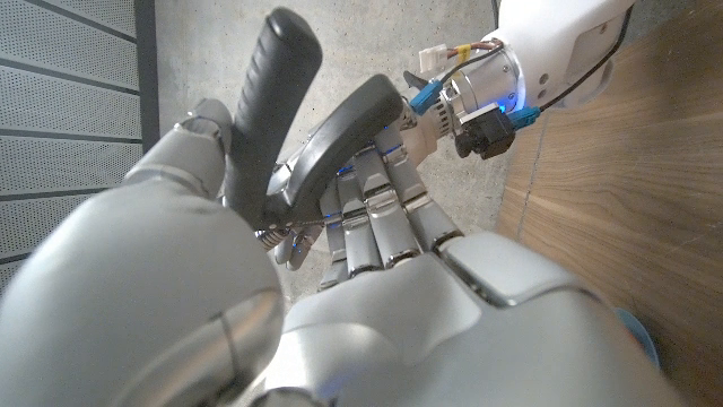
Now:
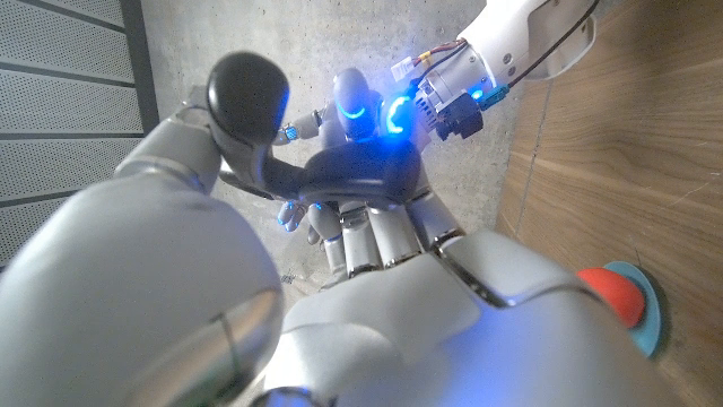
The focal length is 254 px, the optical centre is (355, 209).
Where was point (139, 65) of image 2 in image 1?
[146, 74]
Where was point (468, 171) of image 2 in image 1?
[463, 202]
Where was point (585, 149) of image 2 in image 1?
[579, 190]
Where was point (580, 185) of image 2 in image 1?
[574, 226]
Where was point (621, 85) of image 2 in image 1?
[614, 131]
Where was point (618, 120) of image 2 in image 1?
[612, 165]
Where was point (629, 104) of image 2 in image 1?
[622, 150]
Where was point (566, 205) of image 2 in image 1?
[560, 244]
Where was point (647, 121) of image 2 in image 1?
[641, 168]
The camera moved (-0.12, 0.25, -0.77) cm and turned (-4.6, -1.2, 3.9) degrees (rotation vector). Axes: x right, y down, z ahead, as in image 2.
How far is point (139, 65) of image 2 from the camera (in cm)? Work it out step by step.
In image 1: (146, 74)
Lens distortion: small, but non-square pixels can throw off triangulation
Depth ≈ 112.5 cm
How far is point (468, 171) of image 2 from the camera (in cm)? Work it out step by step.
In image 1: (463, 202)
Lens distortion: small
Without the rotation = (463, 202) rotated by (4.6, 1.2, -3.9) degrees = (469, 174)
Disparity in y = 174 - 171 = 3 px, too small to triangulate
Depth ≈ 81.1 cm
